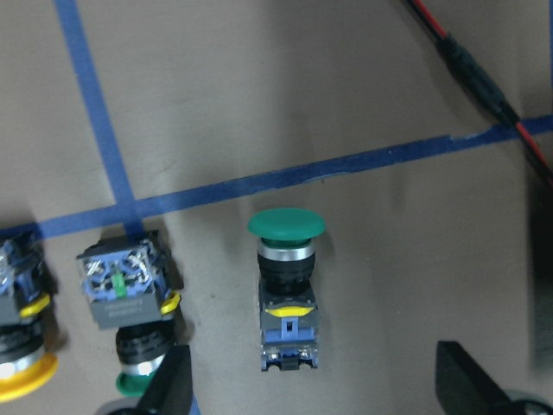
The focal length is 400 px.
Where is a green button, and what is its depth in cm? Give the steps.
Pixel: (285, 224)
Endpoints: (249, 219), (324, 229)
Apparent size = √((324 − 249)² + (229 − 219)²) = 76 px
True size ≈ 3.7 cm
Distance = focal length × true size / apparent size = 400 × 3.7 / 76 = 19.5 cm
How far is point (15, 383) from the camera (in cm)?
20.2
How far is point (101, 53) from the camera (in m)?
0.194
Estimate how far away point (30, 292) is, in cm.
20.6
